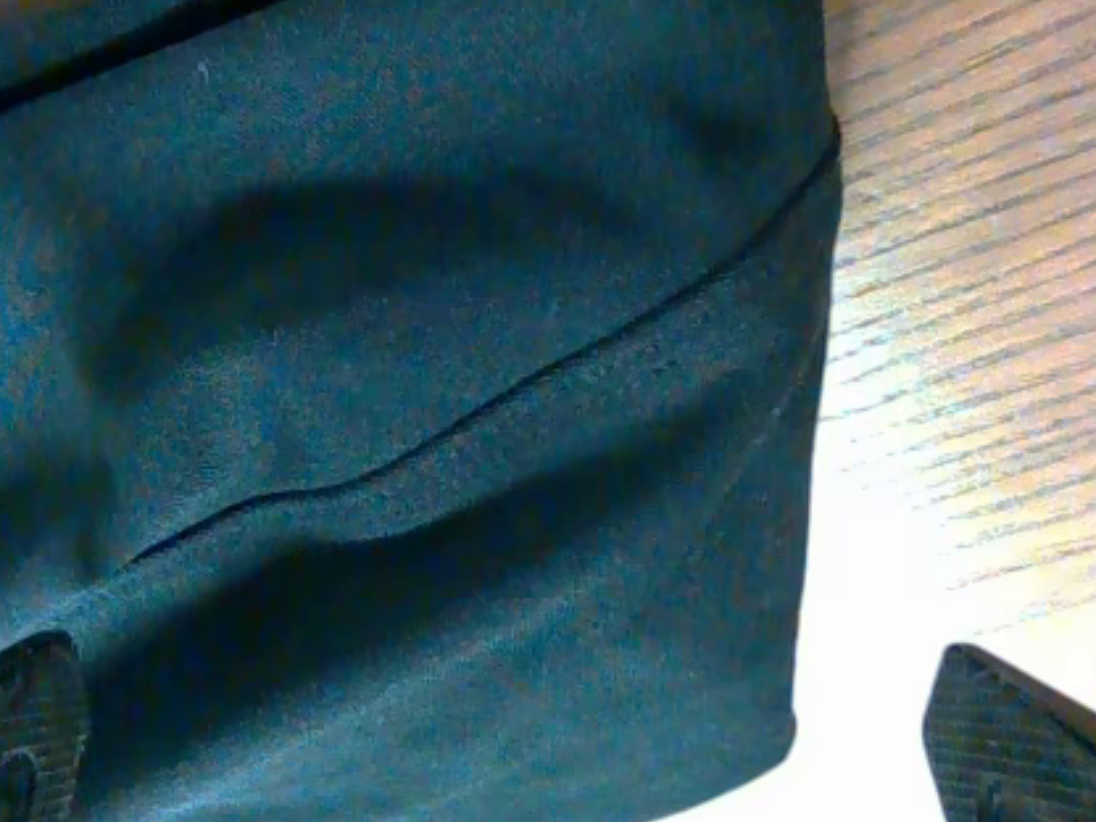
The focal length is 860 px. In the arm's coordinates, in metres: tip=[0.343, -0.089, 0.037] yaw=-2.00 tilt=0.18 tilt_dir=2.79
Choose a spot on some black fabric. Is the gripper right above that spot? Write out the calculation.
Black fabric: pixel (270, 370)
Spot straight below the gripper: (503, 623)
Offset right in the picture ≈ -0.026 m
Offset up in the picture ≈ 0.030 m
Picture right, in the arm's axes = (cos(yaw), sin(yaw)) = (cos(-2.00), sin(-2.00)) = (-0.416, -0.909)
Picture up, in the arm's axes = (-sin(yaw), cos(yaw)) = (0.909, -0.416)
Move = offset right · picture right + offset up · picture up = -0.026 · (-0.416, -0.909) + 0.030 · (0.909, -0.416) = (0.038, 0.011) m
Goal = tip + move = (0.343, -0.089) + (0.038, 0.011) = (0.381, -0.078) m
Length of the move = √(0.038² + 0.011²) = 0.040 m
Lined up (within 0.02 m)? 0.040 ≥ 0.02, so no
